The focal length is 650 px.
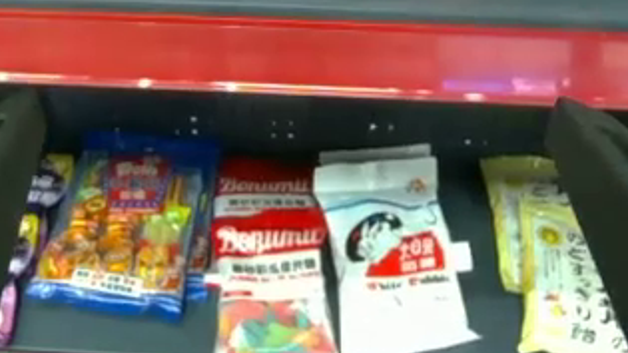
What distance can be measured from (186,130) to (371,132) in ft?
0.751

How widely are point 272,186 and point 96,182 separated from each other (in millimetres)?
204

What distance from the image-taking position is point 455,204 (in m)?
0.799

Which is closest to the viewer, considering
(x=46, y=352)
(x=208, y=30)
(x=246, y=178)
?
(x=208, y=30)

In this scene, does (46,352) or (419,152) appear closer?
(46,352)

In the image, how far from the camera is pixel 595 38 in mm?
351

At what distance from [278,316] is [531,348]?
25.2 cm

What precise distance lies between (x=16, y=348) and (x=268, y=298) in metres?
0.256

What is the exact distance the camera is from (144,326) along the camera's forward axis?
0.660 meters

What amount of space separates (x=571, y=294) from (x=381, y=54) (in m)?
0.462

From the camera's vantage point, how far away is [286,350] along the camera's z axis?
0.656 m

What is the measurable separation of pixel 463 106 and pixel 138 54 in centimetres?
52.4

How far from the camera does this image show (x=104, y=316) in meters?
0.661

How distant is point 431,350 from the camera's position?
678 millimetres

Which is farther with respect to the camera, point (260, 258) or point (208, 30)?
point (260, 258)

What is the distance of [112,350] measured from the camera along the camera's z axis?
25.30 inches

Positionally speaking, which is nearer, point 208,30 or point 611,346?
point 208,30

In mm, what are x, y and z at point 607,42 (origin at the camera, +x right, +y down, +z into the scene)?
(151, -70, 352)

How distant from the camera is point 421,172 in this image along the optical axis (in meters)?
0.762

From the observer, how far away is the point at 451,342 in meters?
0.679

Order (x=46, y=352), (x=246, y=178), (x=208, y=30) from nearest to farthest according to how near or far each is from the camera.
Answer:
(x=208, y=30) < (x=46, y=352) < (x=246, y=178)

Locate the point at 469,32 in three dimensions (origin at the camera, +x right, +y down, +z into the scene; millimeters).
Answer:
(80, -75, 347)

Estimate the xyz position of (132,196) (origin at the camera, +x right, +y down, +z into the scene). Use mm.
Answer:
(-207, 23, 731)
